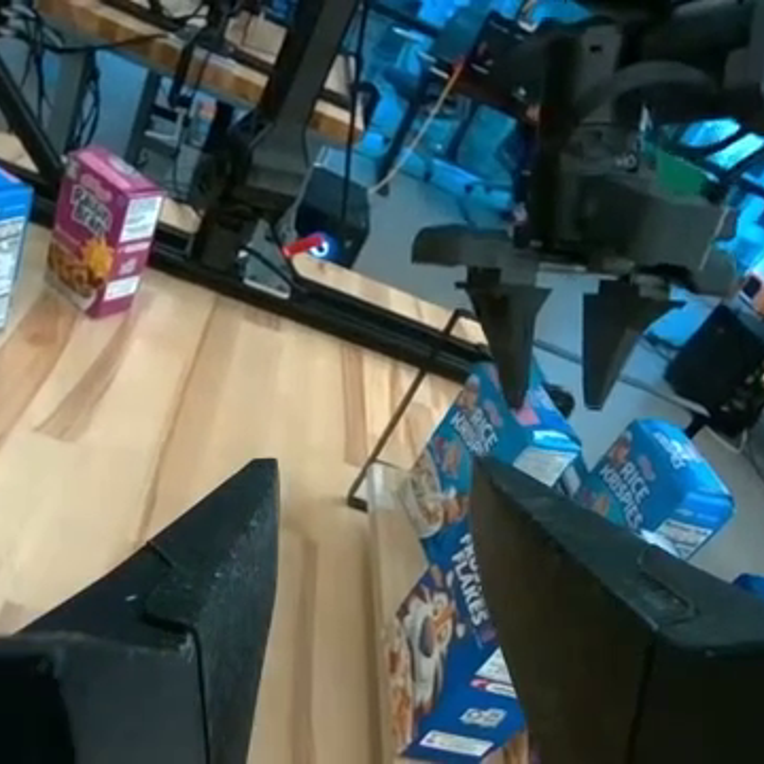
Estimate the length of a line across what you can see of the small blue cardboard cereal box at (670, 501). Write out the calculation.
True size ≈ 8.1 cm
Opposite edges: (609, 448), (710, 535)
Size in pixels = √((710 - 609)² + (535 - 448)²) = 133 px
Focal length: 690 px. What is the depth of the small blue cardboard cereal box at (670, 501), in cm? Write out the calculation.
Distance from the camera = focal length · true size / size in pixels = 690 · 8.1 / 133 = 42.0 cm
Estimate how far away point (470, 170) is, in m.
4.335
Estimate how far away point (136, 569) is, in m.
0.069
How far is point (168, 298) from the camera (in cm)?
67.0
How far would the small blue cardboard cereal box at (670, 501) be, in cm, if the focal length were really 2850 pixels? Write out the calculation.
Distance from the camera = focal length · true size / size in pixels = 2850 · 8.1 / 133 = 173.6 cm
